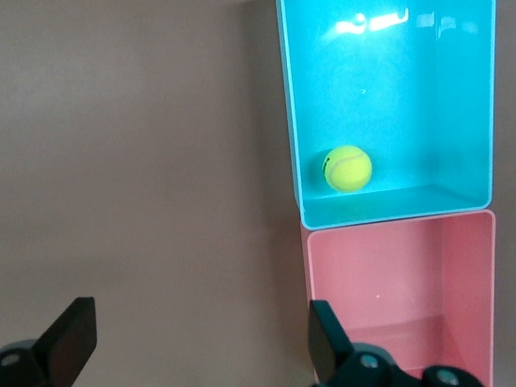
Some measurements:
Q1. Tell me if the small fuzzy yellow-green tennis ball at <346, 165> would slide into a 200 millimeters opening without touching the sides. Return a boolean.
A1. true

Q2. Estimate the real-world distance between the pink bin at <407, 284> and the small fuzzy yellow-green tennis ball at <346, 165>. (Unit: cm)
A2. about 25.0 centimeters

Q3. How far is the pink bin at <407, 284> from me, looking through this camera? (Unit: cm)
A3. about 57.7 centimeters

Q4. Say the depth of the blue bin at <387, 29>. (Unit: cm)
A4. about 50.2 centimeters

